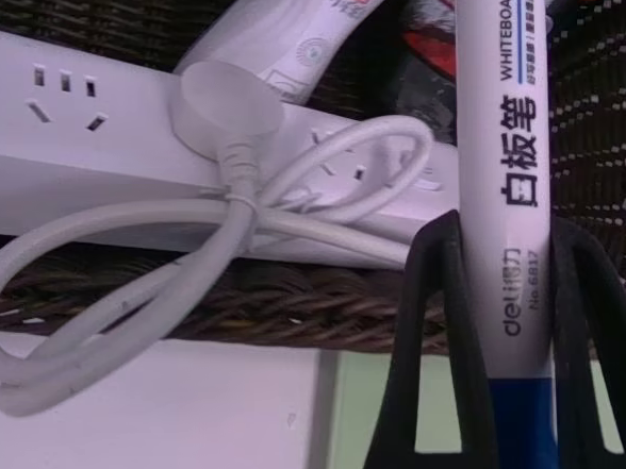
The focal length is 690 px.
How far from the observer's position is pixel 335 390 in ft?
1.000

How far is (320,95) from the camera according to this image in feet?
1.041

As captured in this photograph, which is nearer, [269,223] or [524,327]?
[524,327]

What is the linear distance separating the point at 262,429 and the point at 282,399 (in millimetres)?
15

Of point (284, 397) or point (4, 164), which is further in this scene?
point (284, 397)

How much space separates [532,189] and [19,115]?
0.140m

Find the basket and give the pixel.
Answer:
(619,143)

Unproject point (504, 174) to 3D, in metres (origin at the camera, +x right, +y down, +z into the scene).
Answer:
(0.033, -0.010, 0.116)

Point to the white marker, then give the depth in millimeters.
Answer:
[503, 143], 117 millimeters

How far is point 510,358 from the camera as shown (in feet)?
0.370

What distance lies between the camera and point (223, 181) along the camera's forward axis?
0.662ft

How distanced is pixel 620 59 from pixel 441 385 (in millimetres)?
162

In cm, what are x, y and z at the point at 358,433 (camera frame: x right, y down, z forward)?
(2.1, 8.8, 30.2)

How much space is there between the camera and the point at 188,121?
8.12 inches

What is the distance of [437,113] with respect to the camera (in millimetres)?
274

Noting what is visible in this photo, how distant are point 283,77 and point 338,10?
29 millimetres

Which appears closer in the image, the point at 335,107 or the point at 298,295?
the point at 298,295

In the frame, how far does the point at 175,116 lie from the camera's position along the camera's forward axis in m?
0.210

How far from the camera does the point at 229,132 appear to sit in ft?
0.674
